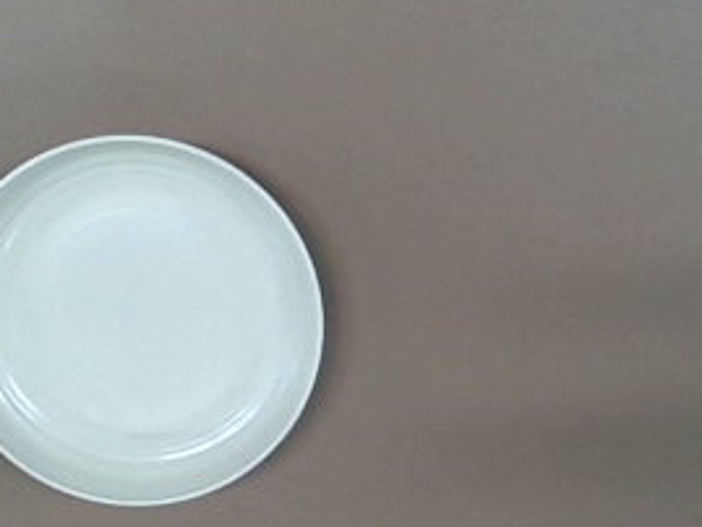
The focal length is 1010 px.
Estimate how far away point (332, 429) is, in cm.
56.3
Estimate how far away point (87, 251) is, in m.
0.534
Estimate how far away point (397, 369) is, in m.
0.555
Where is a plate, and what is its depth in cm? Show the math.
Position in the image: (129, 290)
Opposite edges: (131, 136), (131, 504)
Apparent span = 504 - 136 = 368 px
Real span: about 19.8 cm
Distance = focal length * real span / apparent span = 1010 * 19.8 / 368 = 54.3 cm
